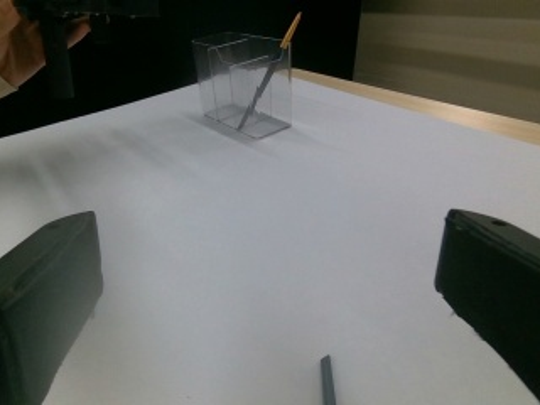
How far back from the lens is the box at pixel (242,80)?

41.1 cm.

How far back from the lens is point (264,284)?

25.1 cm.

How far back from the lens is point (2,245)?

30.0 cm.

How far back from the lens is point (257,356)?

20.6 cm.

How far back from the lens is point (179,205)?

33.6 cm.

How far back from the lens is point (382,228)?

29.4 cm.

